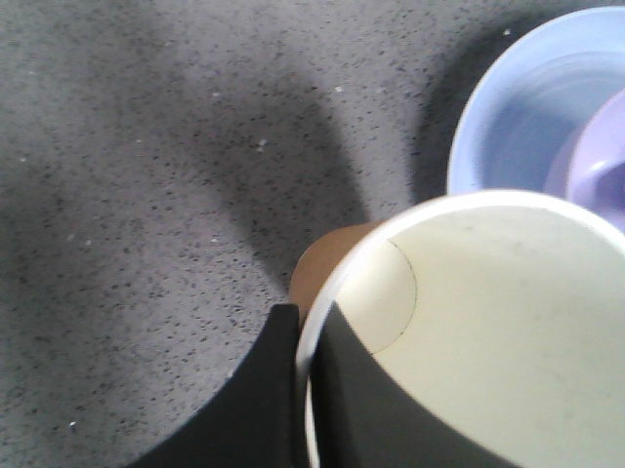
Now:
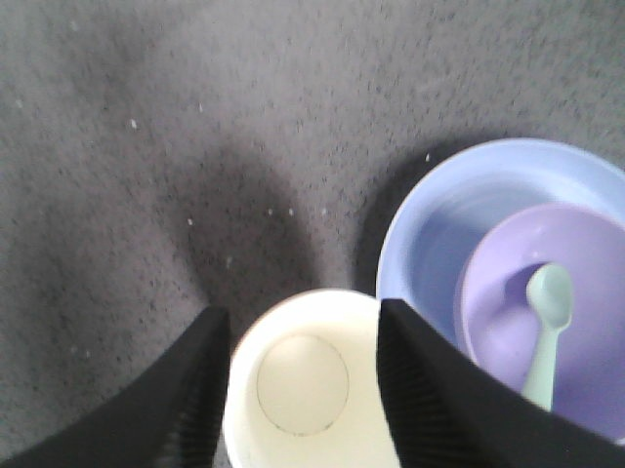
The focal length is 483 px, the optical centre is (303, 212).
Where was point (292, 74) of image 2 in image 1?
out of view
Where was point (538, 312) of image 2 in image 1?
out of view
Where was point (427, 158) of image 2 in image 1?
[506, 33]
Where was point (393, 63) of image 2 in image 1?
out of view
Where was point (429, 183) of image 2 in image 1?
[515, 55]
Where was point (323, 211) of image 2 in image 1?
[378, 91]
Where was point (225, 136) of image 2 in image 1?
out of view
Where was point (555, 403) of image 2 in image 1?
out of view
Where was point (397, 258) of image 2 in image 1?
[471, 146]
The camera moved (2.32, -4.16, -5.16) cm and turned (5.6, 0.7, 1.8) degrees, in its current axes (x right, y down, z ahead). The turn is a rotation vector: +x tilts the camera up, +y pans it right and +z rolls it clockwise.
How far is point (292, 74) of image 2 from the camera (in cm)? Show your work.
Match in image 1: out of view, so can't triangulate
Depth by eye ≈ 35.7 cm
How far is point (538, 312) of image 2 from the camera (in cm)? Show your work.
Match in image 1: out of view, so can't triangulate
Depth by eye ≈ 30.2 cm
